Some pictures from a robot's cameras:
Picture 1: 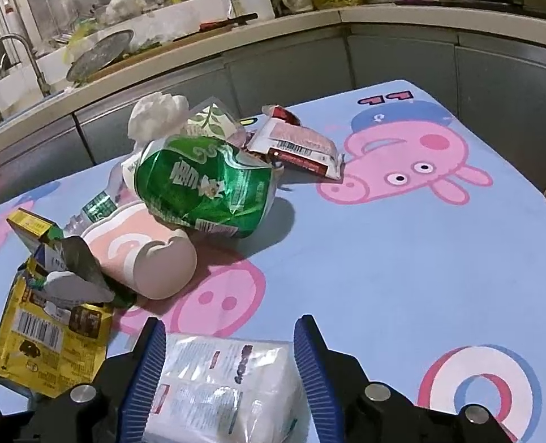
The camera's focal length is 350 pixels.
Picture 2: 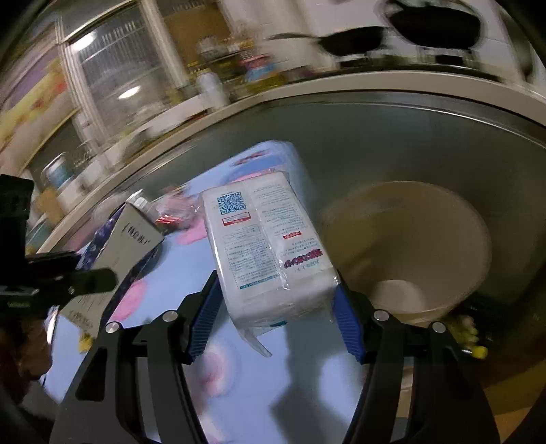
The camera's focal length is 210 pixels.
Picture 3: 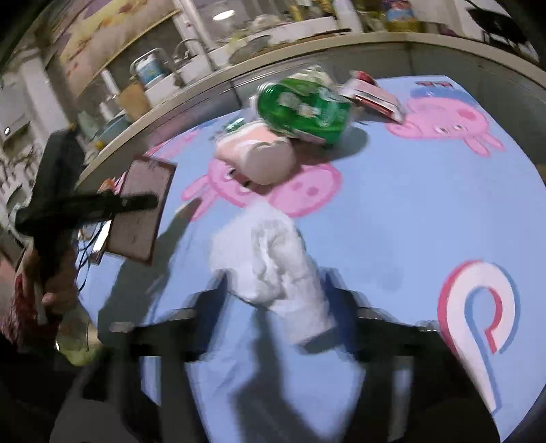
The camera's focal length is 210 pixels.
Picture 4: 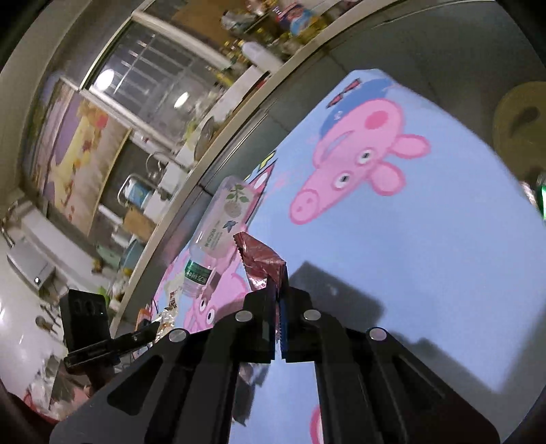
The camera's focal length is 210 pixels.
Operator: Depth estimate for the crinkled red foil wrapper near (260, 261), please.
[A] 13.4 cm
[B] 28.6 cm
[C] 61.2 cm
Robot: [A]
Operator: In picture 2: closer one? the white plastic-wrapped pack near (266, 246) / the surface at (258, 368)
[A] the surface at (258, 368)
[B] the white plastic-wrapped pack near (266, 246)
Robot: [B]
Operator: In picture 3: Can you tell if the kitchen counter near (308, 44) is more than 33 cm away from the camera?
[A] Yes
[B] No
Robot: [A]
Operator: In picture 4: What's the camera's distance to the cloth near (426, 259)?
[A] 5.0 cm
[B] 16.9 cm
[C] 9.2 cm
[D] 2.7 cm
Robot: [C]
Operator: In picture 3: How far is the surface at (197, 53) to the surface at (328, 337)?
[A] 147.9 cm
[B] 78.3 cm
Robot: [A]
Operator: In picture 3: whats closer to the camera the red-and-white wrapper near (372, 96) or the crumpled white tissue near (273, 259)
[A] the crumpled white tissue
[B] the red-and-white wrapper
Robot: [A]
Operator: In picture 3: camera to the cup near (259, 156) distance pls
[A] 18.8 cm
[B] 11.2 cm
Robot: [A]
